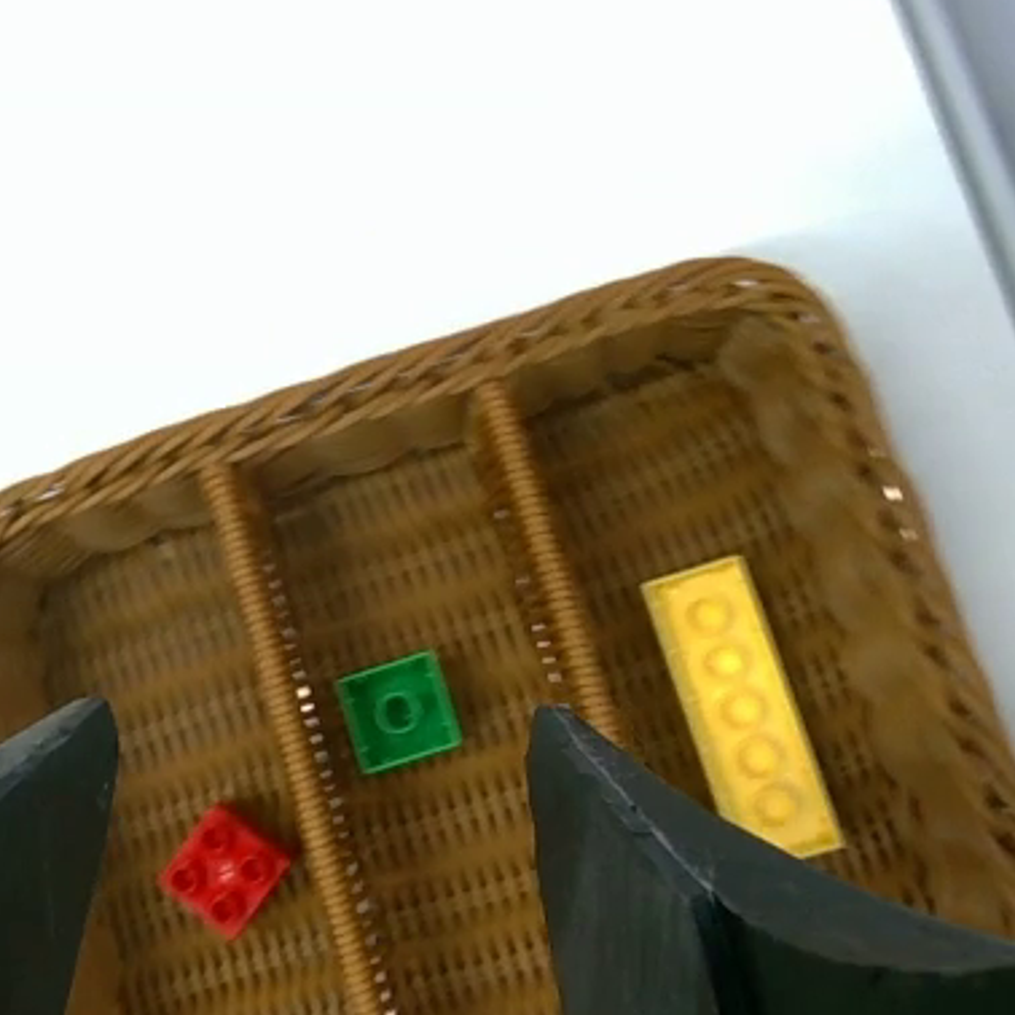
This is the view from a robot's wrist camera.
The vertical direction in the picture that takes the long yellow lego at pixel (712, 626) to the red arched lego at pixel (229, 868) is down.
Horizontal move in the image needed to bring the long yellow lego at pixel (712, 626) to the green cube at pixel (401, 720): left.
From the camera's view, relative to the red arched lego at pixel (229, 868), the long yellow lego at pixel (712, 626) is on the right.
